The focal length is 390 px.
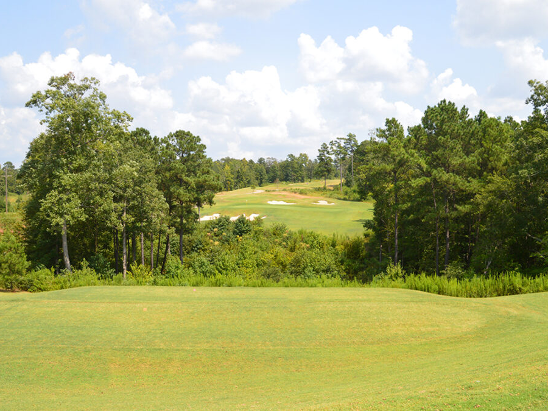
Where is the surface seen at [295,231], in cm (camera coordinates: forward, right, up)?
(4702, 258, -312)

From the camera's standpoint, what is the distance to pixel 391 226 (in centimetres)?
3772

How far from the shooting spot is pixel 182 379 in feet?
33.6

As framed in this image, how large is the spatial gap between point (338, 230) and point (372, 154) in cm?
1437

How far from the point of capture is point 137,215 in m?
31.1

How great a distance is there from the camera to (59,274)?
1135 inches

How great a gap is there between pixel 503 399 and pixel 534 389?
75cm

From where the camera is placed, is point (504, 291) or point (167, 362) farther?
point (504, 291)

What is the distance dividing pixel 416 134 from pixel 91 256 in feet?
101

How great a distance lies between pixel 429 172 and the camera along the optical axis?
107 feet

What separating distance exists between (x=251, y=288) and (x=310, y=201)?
185 ft

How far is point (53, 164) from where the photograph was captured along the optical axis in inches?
1136

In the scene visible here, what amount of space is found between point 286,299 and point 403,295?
5786 mm

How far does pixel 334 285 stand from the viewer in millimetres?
23998

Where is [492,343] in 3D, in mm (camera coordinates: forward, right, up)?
(12065, 6933, -4377)

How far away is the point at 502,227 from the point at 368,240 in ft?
48.6

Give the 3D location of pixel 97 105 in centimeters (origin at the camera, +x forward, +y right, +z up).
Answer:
(2890, -1309, 739)

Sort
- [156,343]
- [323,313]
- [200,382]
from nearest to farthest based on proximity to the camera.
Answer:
[200,382] → [156,343] → [323,313]

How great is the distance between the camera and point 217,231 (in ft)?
155

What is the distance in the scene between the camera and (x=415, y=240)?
37385 mm

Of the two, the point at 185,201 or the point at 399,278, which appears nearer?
the point at 399,278

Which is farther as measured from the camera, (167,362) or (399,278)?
(399,278)

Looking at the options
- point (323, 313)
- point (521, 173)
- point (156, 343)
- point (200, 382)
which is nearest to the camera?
point (200, 382)
